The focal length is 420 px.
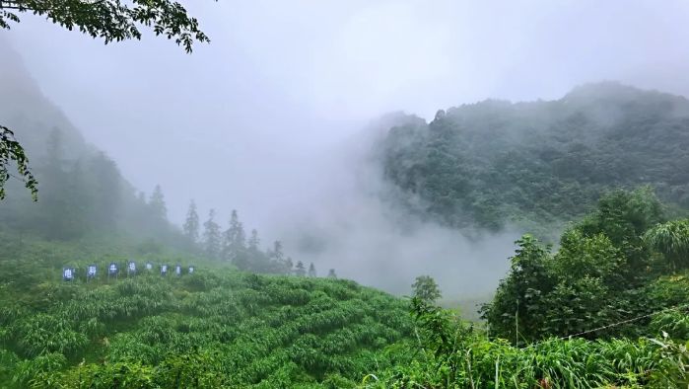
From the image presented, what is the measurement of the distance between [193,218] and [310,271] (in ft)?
63.9

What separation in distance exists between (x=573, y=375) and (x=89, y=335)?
1397 cm

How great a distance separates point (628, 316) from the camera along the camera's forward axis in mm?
9031

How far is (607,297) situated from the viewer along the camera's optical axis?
30.9ft

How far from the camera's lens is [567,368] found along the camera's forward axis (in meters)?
3.41

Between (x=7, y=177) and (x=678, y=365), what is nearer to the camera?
(x=678, y=365)

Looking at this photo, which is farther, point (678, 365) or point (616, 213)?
point (616, 213)

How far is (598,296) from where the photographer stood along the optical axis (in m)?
8.78

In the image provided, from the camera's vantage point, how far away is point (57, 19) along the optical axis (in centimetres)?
459

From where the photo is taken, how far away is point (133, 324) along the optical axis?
47.4 ft

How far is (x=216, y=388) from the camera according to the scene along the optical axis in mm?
4621

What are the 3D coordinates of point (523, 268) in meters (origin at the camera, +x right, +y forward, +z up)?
(4.09, 9.60, -1.68)

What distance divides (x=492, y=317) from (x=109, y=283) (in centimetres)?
1671

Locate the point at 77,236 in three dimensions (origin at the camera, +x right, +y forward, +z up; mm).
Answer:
(-22918, 36094, -3594)

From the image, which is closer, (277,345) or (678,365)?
(678,365)

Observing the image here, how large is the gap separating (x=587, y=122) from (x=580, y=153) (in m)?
15.7

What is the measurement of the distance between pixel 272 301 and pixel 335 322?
3.46m

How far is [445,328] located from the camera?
3473mm

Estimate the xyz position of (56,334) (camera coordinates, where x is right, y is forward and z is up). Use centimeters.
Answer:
(-839, 1227, -407)

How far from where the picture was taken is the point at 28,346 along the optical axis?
11602mm

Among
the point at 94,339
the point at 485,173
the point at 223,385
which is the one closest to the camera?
the point at 223,385

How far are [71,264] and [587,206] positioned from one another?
55.8 metres

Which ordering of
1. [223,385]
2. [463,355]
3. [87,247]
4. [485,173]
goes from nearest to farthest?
1. [463,355]
2. [223,385]
3. [87,247]
4. [485,173]
